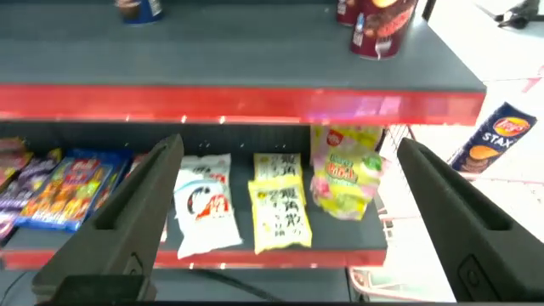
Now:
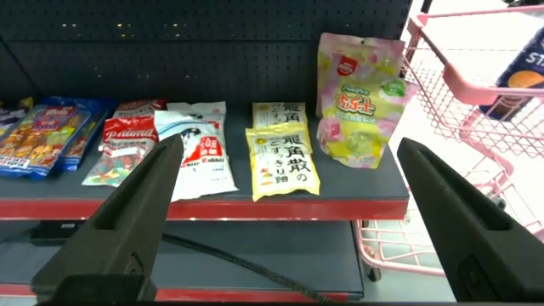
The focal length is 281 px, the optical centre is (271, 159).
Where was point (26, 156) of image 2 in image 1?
[60, 212]
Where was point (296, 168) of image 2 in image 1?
[291, 223]
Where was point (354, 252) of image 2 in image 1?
[344, 279]
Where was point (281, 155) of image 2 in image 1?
[279, 209]
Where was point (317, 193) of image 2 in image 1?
[309, 245]
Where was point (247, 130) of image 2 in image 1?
[250, 183]
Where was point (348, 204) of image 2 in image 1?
[336, 254]
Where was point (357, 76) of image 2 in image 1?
[343, 148]
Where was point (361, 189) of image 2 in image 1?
[347, 240]
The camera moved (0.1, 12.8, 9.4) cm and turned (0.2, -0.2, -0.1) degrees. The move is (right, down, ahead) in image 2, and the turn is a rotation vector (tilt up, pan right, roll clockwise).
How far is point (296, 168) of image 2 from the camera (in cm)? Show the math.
Match in image 1: (291, 223)
Lens distortion: small
Corrected for the turn = (291, 223) rotated by (-0.2, 0.2, 0.1) degrees = (292, 224)
Parallax in y = 224 - 168 = 56 px
Pixels from centre = 224 - 159 = 65 px
Depth = (focal length * move down - pixels from centre * move ahead) / parallax = (281 * 12.8 - 65 * 9.4) / 56 = (3596.8 - 611) / 56 = 2985.8 / 56 = 53.3 cm
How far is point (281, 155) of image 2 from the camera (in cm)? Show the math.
Match in image 1: (279, 209)
Lens distortion: small
Corrected for the turn = (279, 209) rotated by (-0.2, 0.2, 0.1) degrees = (280, 210)
Parallax in y = 210 - 155 = 55 px
Pixels from centre = 210 - 159 = 51 px
Depth = (focal length * move down - pixels from centre * move ahead) / parallax = (281 * 12.8 - 51 * 9.4) / 55 = (3596.8 - 479.4) / 55 = 3117.4 / 55 = 56.7 cm
